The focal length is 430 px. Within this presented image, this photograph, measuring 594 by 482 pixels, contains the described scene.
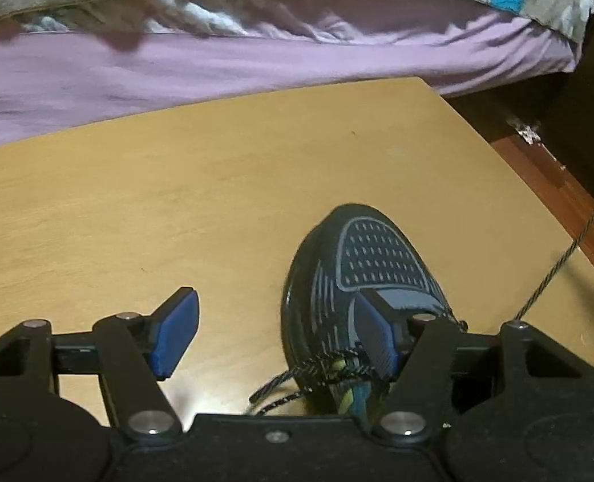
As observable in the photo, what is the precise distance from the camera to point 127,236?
0.29m

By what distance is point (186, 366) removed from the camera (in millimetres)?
245

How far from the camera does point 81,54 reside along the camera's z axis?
34.7 centimetres

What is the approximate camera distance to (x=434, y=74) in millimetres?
655

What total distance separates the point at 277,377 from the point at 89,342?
0.18 meters

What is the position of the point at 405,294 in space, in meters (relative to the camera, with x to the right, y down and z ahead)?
(0.061, 0.031, 0.234)

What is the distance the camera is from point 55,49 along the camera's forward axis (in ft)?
1.07

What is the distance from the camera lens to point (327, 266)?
247mm

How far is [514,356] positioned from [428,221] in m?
0.30

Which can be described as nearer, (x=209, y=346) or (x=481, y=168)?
(x=209, y=346)

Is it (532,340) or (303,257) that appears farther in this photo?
(303,257)

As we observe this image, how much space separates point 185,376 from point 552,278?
1.131 ft

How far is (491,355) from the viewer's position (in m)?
0.09

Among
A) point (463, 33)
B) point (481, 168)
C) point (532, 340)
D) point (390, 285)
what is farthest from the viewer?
point (463, 33)

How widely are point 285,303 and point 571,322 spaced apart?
27.8cm

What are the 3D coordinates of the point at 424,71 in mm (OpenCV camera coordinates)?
(211, -272, 637)

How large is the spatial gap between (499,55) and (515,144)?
1.402 ft

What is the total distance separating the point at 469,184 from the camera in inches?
16.51

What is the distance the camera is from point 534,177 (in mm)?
1027

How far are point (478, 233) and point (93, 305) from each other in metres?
0.33

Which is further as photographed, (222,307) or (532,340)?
(222,307)

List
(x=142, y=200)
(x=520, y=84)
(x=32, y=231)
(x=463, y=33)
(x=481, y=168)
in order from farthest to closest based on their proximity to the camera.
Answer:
(x=520, y=84), (x=463, y=33), (x=481, y=168), (x=142, y=200), (x=32, y=231)

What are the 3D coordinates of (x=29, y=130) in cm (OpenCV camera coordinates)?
(-25.9, -10.3, 34.6)
